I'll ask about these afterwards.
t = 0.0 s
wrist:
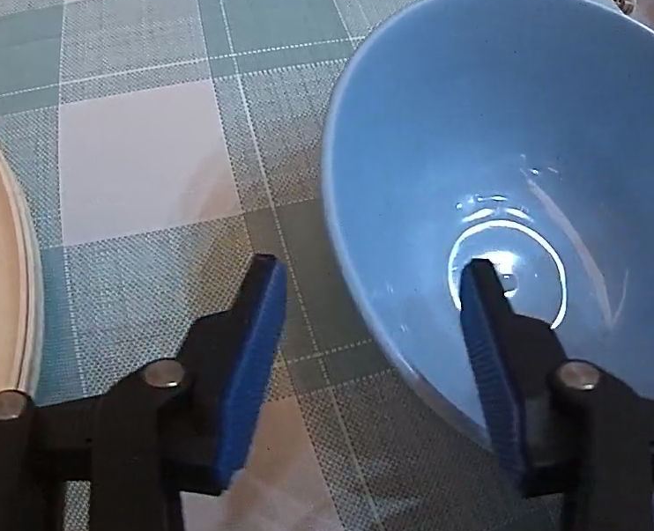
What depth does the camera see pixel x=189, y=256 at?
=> 25.0 cm
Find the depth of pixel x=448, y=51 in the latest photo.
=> 20.7 cm
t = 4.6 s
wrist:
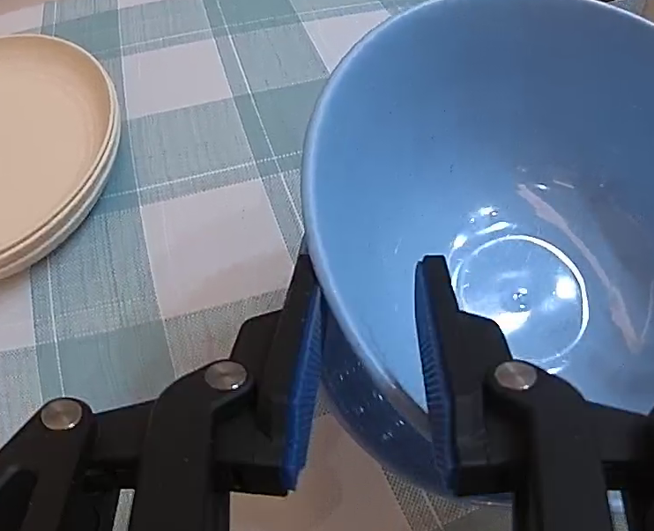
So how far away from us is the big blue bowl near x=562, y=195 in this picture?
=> 22.6 cm
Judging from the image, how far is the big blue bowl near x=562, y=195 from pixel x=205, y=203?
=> 27.6 cm
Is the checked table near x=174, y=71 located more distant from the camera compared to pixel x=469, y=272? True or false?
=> True
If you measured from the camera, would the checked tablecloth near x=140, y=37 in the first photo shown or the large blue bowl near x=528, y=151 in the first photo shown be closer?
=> The large blue bowl
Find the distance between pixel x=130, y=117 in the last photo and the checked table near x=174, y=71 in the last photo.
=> 7.2 cm
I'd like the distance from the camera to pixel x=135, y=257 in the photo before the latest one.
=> 24.6 cm
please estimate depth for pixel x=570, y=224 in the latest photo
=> 22.6 cm
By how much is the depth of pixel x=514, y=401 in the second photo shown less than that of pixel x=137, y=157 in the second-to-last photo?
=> 18.4 cm
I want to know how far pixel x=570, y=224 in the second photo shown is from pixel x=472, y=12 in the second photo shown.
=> 10.6 cm
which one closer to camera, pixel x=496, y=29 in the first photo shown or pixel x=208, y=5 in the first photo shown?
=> Pixel x=496, y=29 in the first photo shown
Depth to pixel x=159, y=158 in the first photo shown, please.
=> 26.6 cm
